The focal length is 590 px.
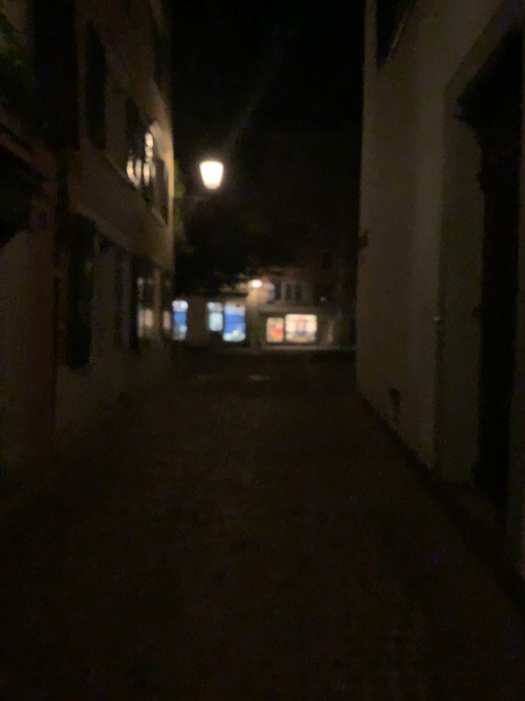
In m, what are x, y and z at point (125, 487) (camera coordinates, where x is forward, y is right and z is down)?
(4.73, -1.09, 1.16)

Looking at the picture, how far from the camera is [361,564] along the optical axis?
11.3 feet

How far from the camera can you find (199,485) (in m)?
4.84

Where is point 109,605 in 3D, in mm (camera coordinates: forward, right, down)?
(2975, -765, 1319)

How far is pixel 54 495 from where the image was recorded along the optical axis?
14.7ft

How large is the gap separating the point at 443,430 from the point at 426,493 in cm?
54

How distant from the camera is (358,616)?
114 inches

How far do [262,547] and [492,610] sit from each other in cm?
136

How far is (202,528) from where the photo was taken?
397 centimetres

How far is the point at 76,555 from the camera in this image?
11.5ft

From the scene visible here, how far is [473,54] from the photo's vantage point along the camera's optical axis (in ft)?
12.8

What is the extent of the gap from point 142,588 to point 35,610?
0.54 metres

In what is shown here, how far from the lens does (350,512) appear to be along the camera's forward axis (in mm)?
4254

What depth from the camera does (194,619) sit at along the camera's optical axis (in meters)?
2.88

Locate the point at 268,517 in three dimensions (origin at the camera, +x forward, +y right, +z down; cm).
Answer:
(416, 5, 123)
